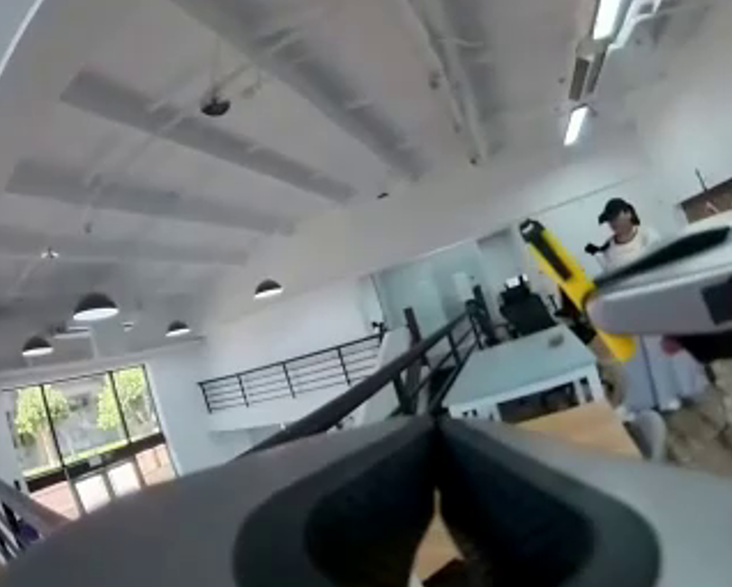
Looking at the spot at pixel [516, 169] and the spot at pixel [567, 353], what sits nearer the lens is the spot at pixel [567, 353].
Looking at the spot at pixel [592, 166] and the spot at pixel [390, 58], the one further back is the spot at pixel [592, 166].
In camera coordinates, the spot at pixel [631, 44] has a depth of 2.04 metres.
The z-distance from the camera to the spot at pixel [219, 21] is 2.04 metres.
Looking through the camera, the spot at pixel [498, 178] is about 5.39 metres away.
